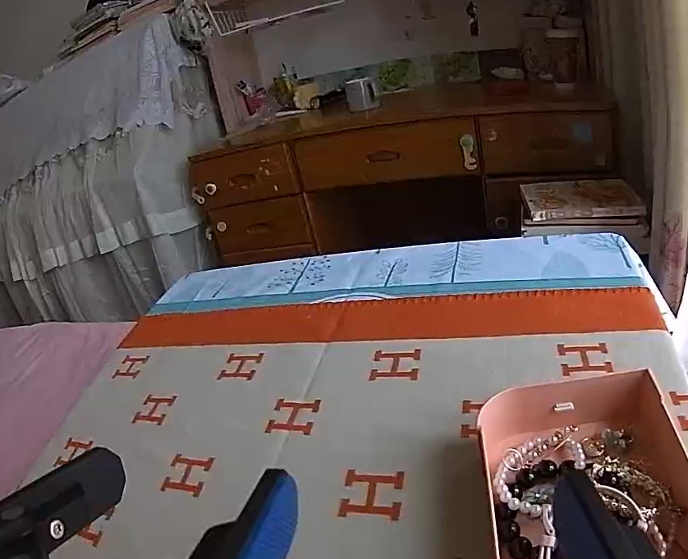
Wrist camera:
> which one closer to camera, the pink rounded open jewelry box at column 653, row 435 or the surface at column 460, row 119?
the pink rounded open jewelry box at column 653, row 435
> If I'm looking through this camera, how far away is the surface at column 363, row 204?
1.63 m
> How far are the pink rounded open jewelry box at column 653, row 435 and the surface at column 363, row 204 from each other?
1.40 m
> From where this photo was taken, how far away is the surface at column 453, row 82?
1.61 m
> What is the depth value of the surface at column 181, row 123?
1.53 m
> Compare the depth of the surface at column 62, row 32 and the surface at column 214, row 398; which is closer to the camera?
the surface at column 214, row 398
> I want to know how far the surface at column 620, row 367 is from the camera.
0.38 m
